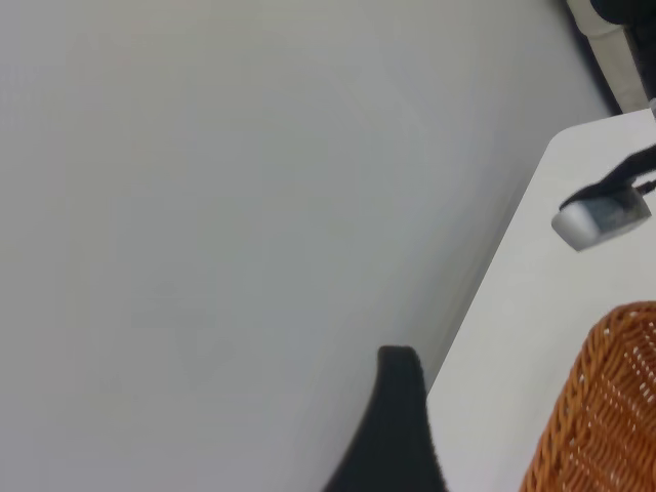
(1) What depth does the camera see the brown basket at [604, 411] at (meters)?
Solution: Roughly 0.469 meters from the viewpoint.
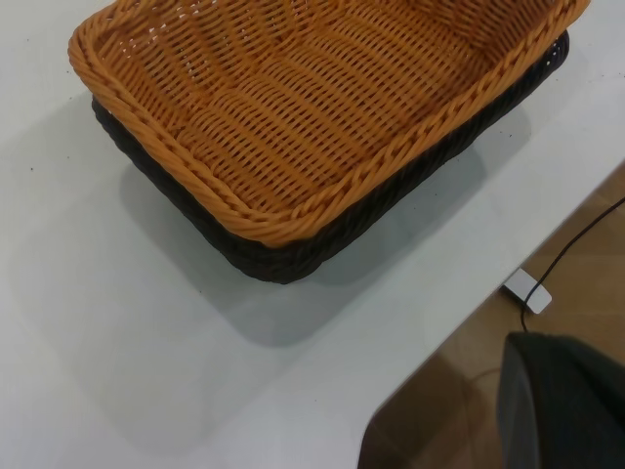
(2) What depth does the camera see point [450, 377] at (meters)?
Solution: Roughly 1.291 meters from the viewpoint.
